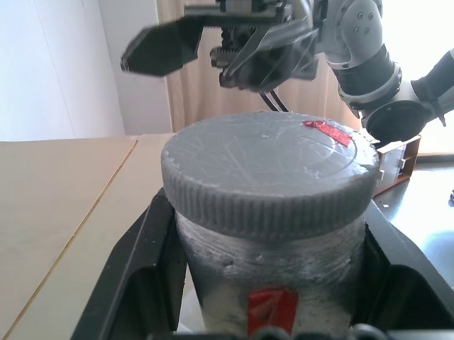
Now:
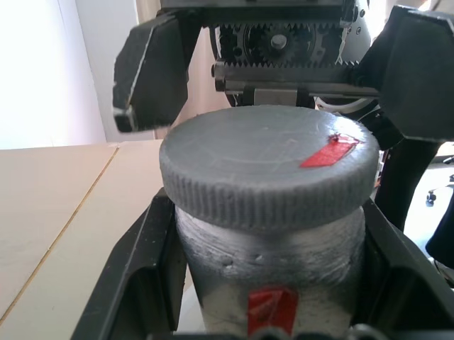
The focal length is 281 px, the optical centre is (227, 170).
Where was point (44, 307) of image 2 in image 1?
[70, 287]
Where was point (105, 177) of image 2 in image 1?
[124, 169]
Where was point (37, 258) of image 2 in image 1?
[63, 243]
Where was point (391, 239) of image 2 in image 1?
on the gripper
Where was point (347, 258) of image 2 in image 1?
on the gripper
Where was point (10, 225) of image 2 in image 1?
[39, 212]
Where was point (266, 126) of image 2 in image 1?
moved
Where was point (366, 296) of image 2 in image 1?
on the gripper
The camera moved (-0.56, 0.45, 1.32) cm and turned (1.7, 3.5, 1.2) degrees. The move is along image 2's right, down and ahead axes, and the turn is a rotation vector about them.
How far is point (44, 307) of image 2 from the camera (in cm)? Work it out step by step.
Match in image 1: (70, 287)
Lens distortion: too large to triangulate
Depth by eye ~ 25.4 cm
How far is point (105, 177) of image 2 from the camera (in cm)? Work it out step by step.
Match in image 1: (124, 169)
Lens distortion: small
With the camera's turn undone = (124, 169) rotated by (-1.7, -3.5, -1.2) degrees = (104, 180)
Shift in y = 180 - 177 = 3 px, too small to triangulate
Depth by eye ~ 49.0 cm
